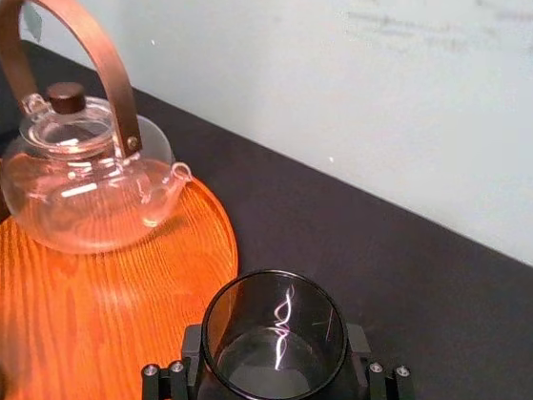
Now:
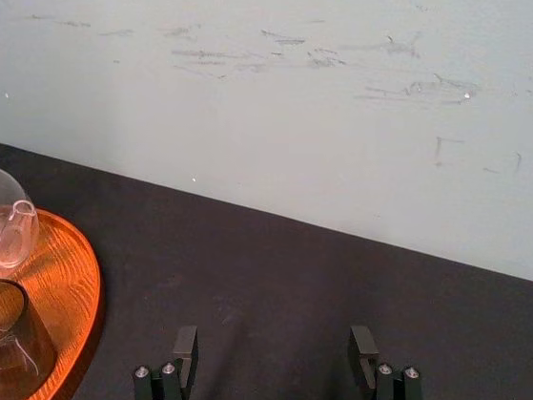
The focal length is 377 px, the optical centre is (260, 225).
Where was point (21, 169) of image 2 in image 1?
[158, 121]
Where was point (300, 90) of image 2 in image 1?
[504, 77]
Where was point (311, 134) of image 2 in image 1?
[500, 132]
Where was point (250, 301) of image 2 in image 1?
[392, 313]
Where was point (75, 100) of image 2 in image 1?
[224, 57]
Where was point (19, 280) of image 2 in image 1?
[155, 239]
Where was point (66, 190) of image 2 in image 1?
[200, 150]
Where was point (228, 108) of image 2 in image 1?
[399, 88]
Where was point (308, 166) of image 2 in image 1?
[482, 169]
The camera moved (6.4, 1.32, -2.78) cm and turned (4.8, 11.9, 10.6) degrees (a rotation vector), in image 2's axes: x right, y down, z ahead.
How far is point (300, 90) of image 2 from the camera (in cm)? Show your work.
Same point in image 1: (504, 77)
Lens distortion: small
Without the rotation = (504, 77) rotated by (-4.8, -11.9, -10.6) degrees = (376, 94)
Parallax in x = 376 − 300 = 76 px
Pixels from centre = 376 − 260 = 116 px
Depth = (focal length × move right − pixels from centre × move ahead) / parallax = (377 × 6.4 − 116 × (-2.78)) / 76 = (2412.8 − (-322.48)) / 76 = 2735.28 / 76 = 36.0 cm
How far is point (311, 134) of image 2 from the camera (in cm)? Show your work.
Same point in image 1: (500, 132)
Lens distortion: small
Without the rotation = (500, 132) rotated by (-4.8, -11.9, -10.6) degrees = (383, 141)
Parallax in x = 383 − 311 = 72 px
Pixels from centre = 383 − 260 = 123 px
Depth = (focal length × move right − pixels from centre × move ahead) / parallax = (377 × 6.4 − 123 × (-2.78)) / 72 = (2412.8 − (-341.94)) / 72 = 2754.74 / 72 = 38.3 cm
